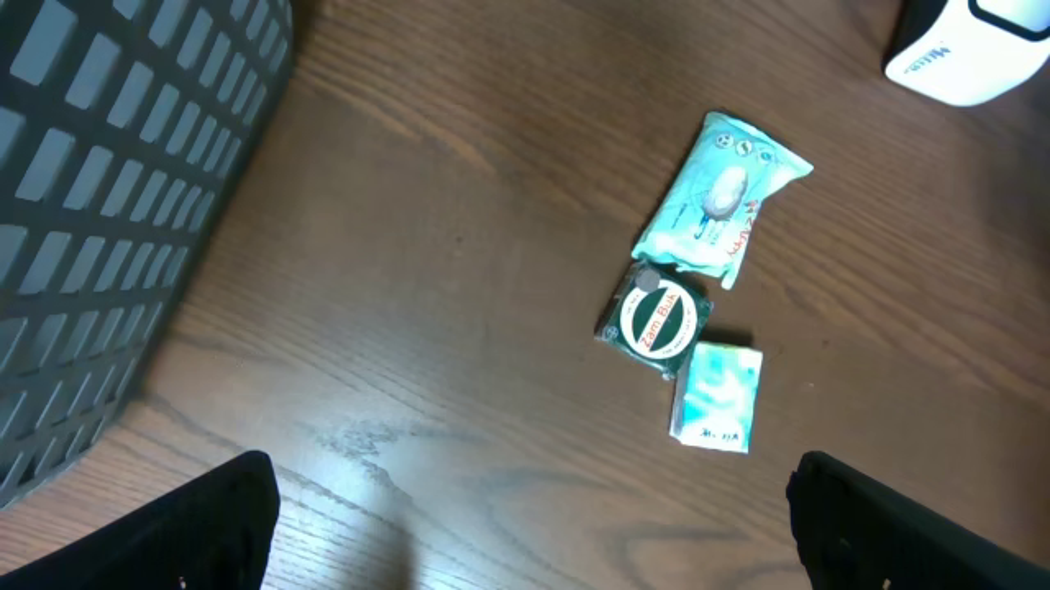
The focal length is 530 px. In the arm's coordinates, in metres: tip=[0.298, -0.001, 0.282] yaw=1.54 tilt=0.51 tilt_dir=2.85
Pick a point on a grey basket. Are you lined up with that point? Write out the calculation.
Grey basket: at (143, 81)
Spot straight below the gripper: (469, 357)
Offset right in the image ≈ -0.138 m
Offset up in the image ≈ 0.124 m
Image right, in the arm's axes = (cos(yaw), sin(yaw)) = (cos(1.54), sin(1.54)) = (0.031, 1.000)
Image up, in the arm's axes = (-sin(yaw), cos(yaw)) = (-1.000, 0.031)
Move = offset right · image right + offset up · image up = -0.138 · (0.031, 1.000) + 0.124 · (-1.000, 0.031) = (-0.128, -0.134) m
Target = tip + move = (0.298, -0.001) + (-0.128, -0.134) = (0.170, -0.135) m
Length of the move = √((-0.128)² + (-0.134)²) = 0.185 m
Lined up (within 0.02 m)? 0.185 ≥ 0.02, so no
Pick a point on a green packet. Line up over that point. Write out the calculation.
Green packet: at (658, 312)
Spot straight below the gripper: (469, 357)
Offset right in the image ≈ 0.132 m
Offset up in the image ≈ 0.033 m
Image right, in the arm's axes = (cos(yaw), sin(yaw)) = (cos(1.54), sin(1.54)) = (0.031, 1.000)
Image up, in the arm's axes = (-sin(yaw), cos(yaw)) = (-1.000, 0.031)
Move = offset right · image right + offset up · image up = 0.132 · (0.031, 1.000) + 0.033 · (-1.000, 0.031) = (-0.029, 0.133) m
Target = tip + move = (0.298, -0.001) + (-0.029, 0.133) = (0.269, 0.132) m
Length of the move = √((-0.029)² + 0.133²) = 0.136 m
Lined up already (within 0.02 m)? 0.136 ≥ 0.02, so no
